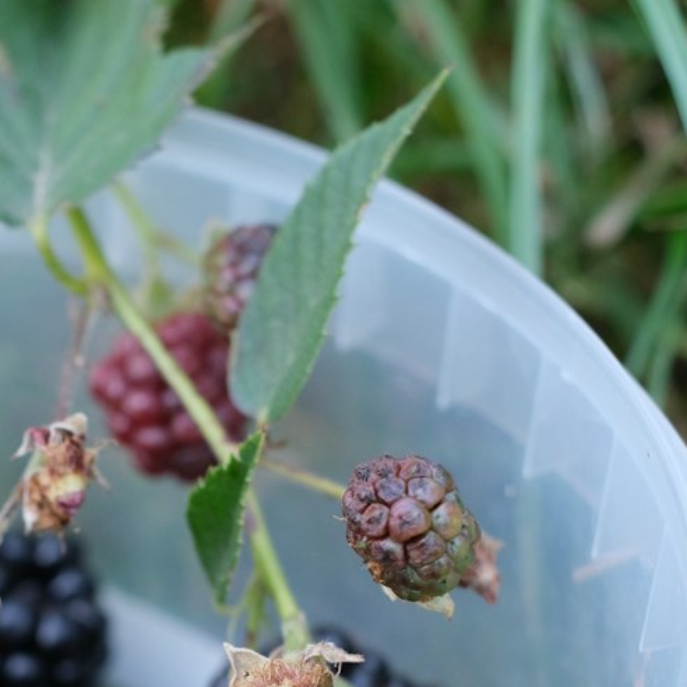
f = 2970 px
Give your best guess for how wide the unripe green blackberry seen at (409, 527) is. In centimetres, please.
1.3
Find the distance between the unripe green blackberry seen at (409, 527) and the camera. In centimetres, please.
25.3
